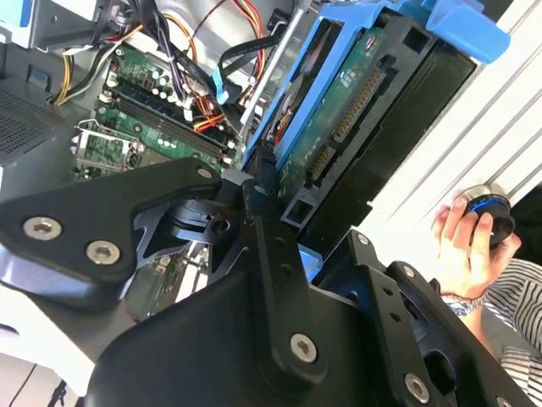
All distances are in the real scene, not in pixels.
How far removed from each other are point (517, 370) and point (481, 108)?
20.64 inches

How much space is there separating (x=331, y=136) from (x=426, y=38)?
1.52 inches

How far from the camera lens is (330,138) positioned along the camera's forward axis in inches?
4.46

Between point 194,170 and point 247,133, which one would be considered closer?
point 194,170

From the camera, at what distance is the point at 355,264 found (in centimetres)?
10.7

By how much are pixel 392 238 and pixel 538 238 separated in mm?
366

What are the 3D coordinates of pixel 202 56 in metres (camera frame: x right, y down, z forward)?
(-0.074, -0.162, 0.372)

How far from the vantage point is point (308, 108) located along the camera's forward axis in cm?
13.8

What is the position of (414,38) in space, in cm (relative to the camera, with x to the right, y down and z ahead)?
(4.1, -4.6, 9.4)

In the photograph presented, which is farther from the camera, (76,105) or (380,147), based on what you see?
(76,105)

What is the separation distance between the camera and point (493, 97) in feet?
1.275

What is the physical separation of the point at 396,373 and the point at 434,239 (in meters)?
0.455

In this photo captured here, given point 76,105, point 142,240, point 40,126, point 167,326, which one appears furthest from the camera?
point 76,105

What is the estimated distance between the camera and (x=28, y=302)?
0.060 m

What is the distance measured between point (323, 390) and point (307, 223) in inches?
2.61

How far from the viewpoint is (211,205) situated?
0.105 metres

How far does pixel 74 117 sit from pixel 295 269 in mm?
386

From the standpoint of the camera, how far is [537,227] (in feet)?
2.062

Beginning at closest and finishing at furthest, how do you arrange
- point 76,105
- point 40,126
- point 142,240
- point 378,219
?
point 142,240 → point 40,126 → point 76,105 → point 378,219

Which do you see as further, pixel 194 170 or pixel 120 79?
pixel 120 79

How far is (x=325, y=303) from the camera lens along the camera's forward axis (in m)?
0.087

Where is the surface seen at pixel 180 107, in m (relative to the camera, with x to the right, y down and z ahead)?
(-0.098, -0.105, 0.372)

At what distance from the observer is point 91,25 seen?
0.280 metres
